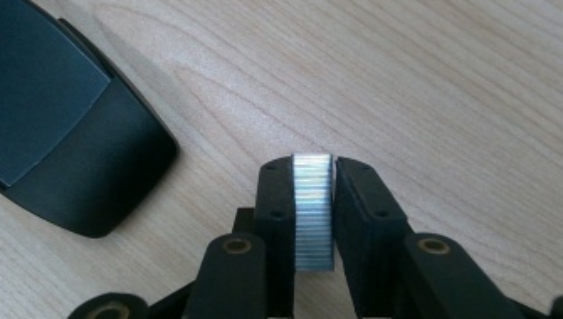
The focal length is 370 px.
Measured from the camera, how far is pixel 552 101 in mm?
123

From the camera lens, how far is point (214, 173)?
0.120 m

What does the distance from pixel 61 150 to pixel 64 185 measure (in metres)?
0.010

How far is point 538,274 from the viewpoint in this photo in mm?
113

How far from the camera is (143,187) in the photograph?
0.369 ft

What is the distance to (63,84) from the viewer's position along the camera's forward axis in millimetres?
110

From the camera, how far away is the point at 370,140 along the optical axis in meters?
0.121

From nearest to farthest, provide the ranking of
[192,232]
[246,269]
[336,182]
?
[246,269]
[336,182]
[192,232]

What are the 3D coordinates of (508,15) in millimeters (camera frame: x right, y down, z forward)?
(81, -51, 129)

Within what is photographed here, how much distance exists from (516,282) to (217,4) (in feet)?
0.447

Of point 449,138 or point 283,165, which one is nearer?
point 283,165

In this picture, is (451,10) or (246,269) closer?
(246,269)

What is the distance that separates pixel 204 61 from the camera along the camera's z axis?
5.02 inches

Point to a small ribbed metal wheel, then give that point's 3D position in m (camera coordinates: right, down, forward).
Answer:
(313, 210), at (0.008, 0.014, 0.097)

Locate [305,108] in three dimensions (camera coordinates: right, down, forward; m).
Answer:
(0.008, -0.017, 0.124)

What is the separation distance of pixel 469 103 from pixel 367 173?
59 mm

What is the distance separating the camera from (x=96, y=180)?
0.107 metres

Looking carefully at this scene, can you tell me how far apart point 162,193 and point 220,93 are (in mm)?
39
